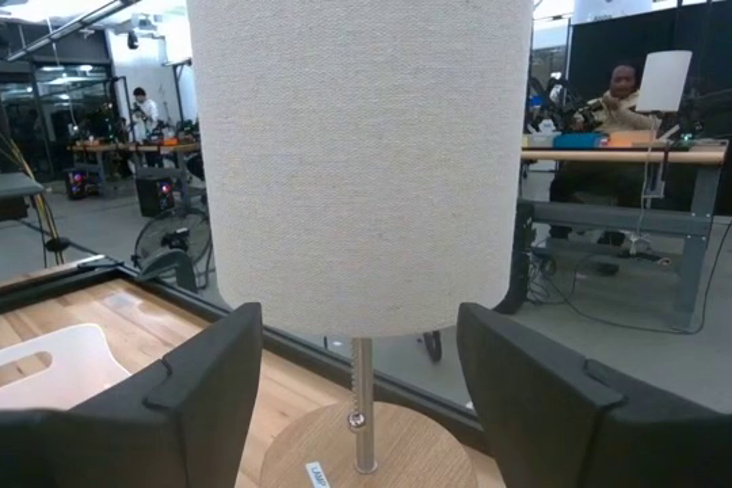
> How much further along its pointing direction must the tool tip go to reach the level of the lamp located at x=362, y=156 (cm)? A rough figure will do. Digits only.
8
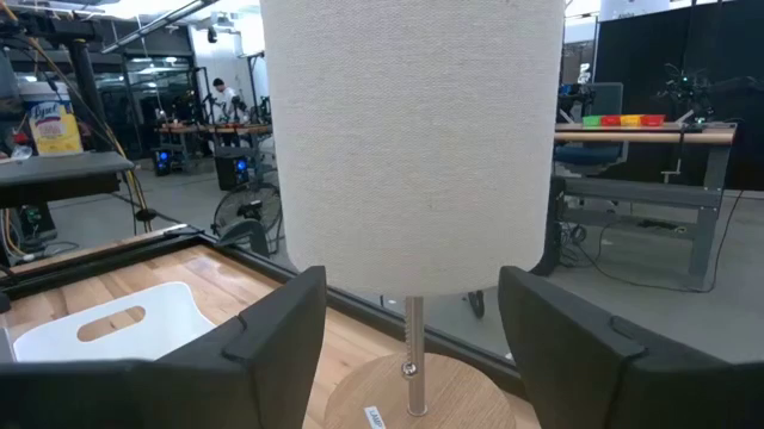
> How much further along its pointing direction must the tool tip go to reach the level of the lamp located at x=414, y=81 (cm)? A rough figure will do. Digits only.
9
